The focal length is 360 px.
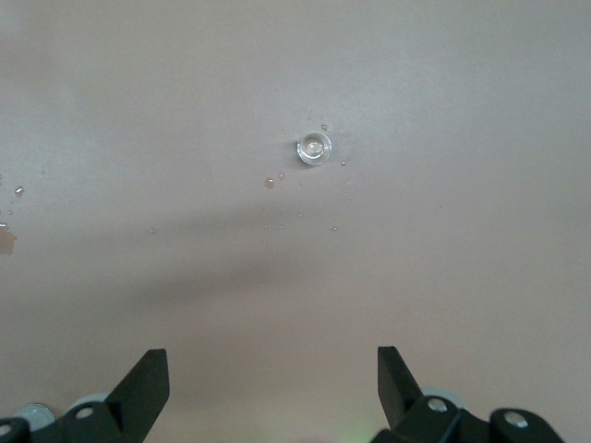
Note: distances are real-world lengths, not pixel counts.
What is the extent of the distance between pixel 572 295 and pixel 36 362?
998mm

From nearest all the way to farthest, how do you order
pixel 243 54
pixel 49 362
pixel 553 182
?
pixel 243 54 < pixel 553 182 < pixel 49 362

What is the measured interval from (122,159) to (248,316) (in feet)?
1.139

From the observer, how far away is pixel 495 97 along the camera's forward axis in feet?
1.905

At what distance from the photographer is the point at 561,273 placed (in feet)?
2.096

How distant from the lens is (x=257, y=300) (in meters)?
0.642

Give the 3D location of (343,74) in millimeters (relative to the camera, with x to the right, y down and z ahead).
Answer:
(73, -239, 572)

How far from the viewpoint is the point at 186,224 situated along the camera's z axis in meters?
0.614

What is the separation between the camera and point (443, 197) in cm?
61.1

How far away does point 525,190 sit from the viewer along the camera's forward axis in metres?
0.610

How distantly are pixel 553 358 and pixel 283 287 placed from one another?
0.531 m

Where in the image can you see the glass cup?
(314, 149)

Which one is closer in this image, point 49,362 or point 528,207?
point 528,207

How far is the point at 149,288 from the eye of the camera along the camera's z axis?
2.085ft

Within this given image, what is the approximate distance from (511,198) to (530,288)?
0.173 meters

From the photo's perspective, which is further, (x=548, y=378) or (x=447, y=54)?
(x=548, y=378)

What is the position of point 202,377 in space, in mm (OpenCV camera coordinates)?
(-179, 293, 670)

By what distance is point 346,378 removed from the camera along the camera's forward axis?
2.209ft
